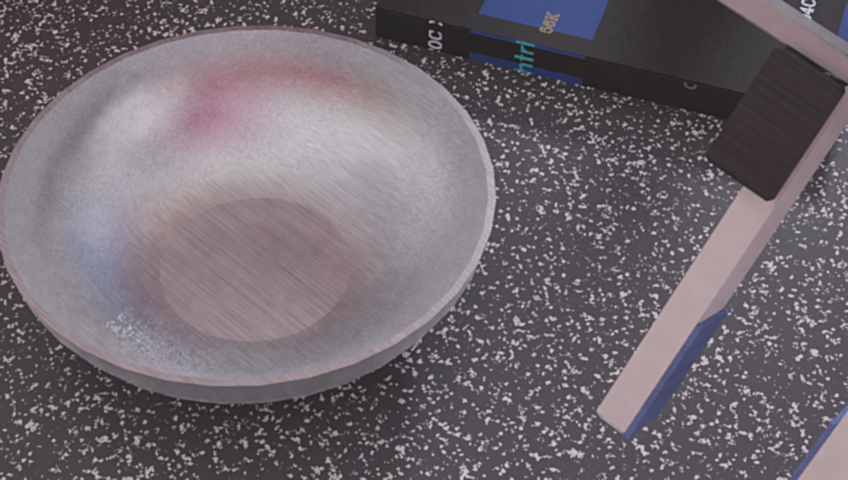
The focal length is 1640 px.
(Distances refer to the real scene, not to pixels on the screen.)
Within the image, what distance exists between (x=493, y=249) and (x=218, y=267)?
4.58 inches

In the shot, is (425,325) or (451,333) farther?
(451,333)

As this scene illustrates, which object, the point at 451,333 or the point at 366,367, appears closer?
the point at 366,367

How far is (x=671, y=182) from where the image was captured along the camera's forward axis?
72.6 cm

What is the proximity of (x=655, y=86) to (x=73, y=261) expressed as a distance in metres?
0.274

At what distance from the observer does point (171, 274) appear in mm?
680

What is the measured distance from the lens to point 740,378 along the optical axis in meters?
0.653

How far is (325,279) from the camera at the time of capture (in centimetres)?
68.0

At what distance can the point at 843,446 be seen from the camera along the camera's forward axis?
389 millimetres

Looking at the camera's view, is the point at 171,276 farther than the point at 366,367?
Yes

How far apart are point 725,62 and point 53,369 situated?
0.330 metres

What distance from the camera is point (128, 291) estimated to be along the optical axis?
0.672 meters

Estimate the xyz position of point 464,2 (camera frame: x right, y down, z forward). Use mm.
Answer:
(19, -113, 779)

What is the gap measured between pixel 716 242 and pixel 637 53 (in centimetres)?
37.2

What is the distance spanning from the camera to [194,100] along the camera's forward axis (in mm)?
719

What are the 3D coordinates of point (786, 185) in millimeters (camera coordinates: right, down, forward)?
(85, -13, 386)

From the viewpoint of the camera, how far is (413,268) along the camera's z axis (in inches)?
26.54
